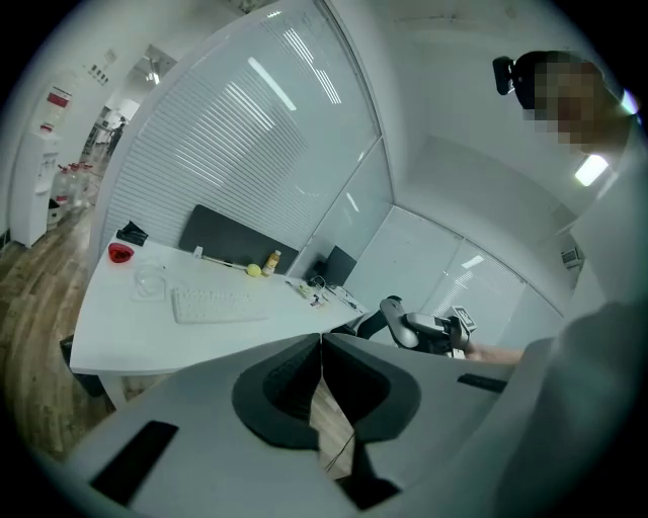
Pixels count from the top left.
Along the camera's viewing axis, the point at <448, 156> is one thousand five hundred five millimetres out.
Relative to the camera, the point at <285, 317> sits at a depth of six hundred sixty-two millimetres.
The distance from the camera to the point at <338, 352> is eighty-four millimetres.
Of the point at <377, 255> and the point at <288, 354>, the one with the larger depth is the point at <377, 255>.
